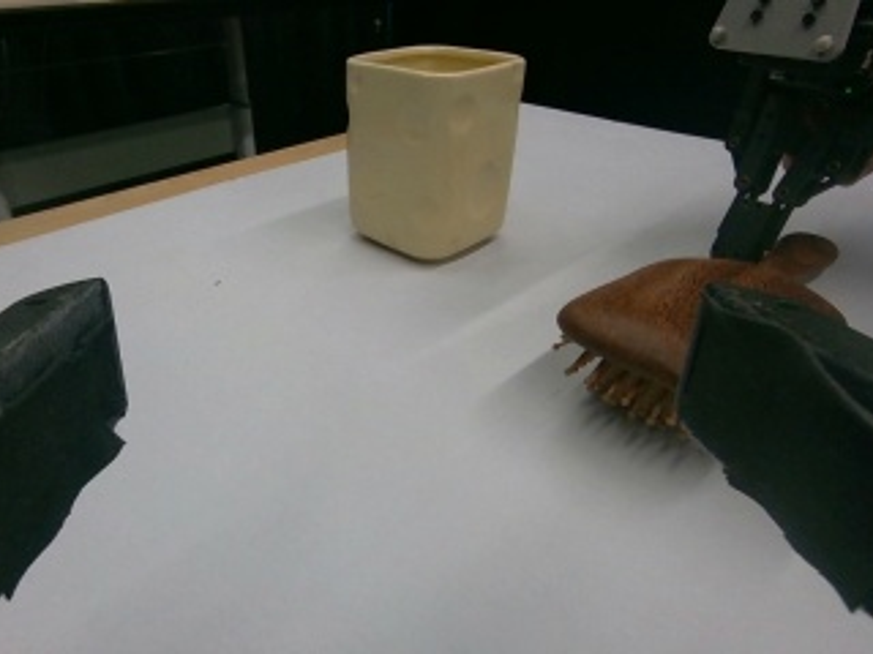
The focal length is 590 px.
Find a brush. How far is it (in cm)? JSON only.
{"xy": [626, 320], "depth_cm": 23.0}
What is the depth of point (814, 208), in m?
0.428
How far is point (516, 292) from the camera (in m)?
0.330
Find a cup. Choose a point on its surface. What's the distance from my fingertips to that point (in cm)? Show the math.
Where the fingertips would meet: at (414, 361), depth: about 11.2 cm
Cup: at (435, 94), depth: about 30.0 cm
Ahead = object depth - fingertip depth = 30.0 - 11.2 = 18.8 cm
Right of the fingertips: about 2.9 cm
Down from the fingertips: about -12.5 cm
Total distance = sqrt(ahead^2 + right^2 + down^2) = sqrt(18.8^2 + 2.9^2 + (-12.5)^2) = 22.8 cm
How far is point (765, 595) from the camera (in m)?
0.175
